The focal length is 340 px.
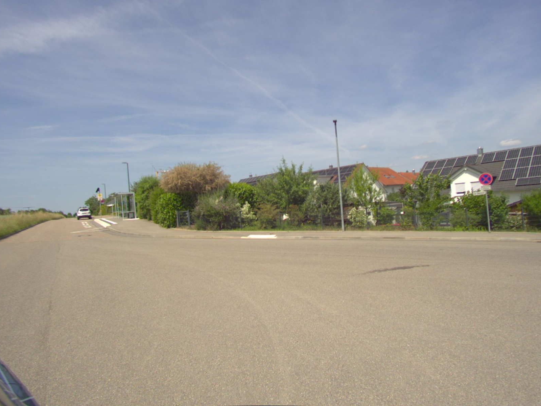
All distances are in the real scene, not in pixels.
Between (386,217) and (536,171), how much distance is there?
64.9ft

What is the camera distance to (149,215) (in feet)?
97.5

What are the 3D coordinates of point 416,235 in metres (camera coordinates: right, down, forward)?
(7.09, 1.54, 16.52)

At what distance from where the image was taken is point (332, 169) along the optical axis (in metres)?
50.4

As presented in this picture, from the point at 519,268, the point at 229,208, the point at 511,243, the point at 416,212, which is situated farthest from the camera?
the point at 229,208

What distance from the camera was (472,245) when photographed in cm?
1318

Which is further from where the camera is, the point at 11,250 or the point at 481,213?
the point at 481,213

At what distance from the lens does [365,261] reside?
9.50 metres

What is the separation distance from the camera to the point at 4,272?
8437 millimetres

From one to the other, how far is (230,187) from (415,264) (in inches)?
753

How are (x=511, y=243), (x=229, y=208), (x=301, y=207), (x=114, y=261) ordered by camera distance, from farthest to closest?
1. (x=301, y=207)
2. (x=229, y=208)
3. (x=511, y=243)
4. (x=114, y=261)

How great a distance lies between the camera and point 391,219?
19.9 m

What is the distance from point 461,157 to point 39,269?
131ft

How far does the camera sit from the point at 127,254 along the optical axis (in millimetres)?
11782

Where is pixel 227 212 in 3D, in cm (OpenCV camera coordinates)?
(-270, 56, 2099)

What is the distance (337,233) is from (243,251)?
7.93m

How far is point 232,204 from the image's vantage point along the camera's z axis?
21876mm

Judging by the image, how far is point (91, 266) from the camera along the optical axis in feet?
30.0

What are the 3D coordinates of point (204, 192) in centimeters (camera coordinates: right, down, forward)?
(-459, -73, 2327)

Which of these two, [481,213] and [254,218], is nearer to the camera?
[481,213]

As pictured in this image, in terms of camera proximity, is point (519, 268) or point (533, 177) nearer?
point (519, 268)

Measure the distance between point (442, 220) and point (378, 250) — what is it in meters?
8.30

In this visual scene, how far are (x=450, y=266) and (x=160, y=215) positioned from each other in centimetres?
1912
